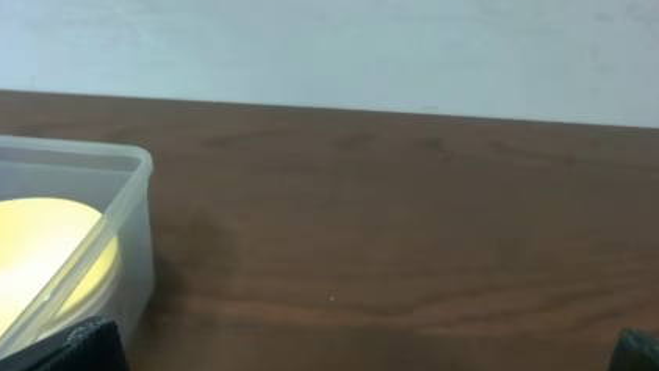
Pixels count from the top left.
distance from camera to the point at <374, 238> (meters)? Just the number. 0.401
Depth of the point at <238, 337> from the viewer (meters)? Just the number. 0.315
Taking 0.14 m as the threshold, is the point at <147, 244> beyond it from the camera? Yep
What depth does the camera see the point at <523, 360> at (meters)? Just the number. 0.301
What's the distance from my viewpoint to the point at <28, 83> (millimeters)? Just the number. 614
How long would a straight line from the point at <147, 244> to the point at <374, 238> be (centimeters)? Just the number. 16.7
